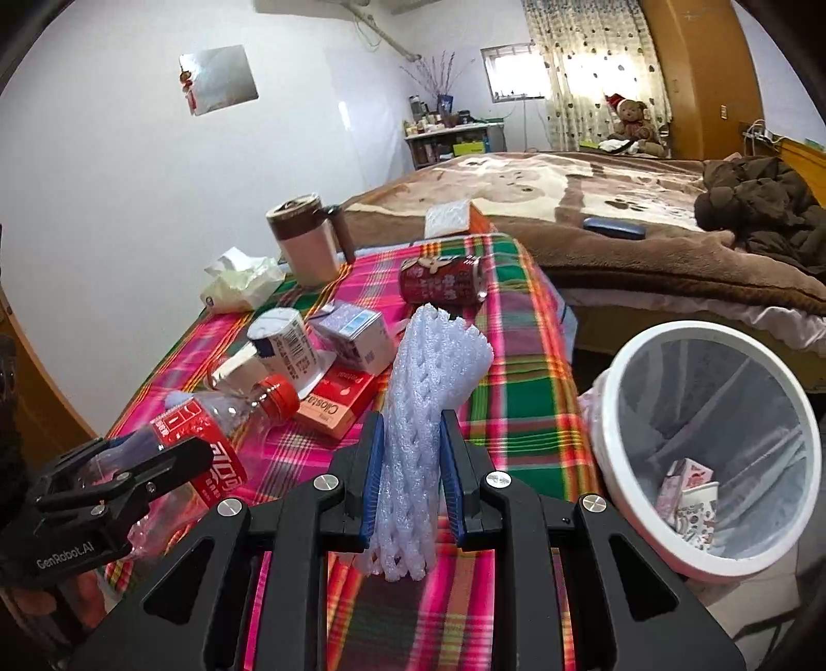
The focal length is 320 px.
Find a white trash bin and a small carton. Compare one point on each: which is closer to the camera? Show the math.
White trash bin: at (635, 485), depth ≈ 13.8 cm
Small carton: at (356, 333), depth ≈ 24.8 cm
Compare the depths: 13.8 < 24.8
Closer to the camera: white trash bin
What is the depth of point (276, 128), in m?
1.304
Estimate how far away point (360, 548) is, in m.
0.063
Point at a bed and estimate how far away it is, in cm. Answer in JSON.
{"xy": [594, 206], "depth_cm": 68.6}
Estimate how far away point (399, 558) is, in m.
0.085
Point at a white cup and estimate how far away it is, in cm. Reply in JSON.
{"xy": [284, 340], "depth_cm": 23.8}
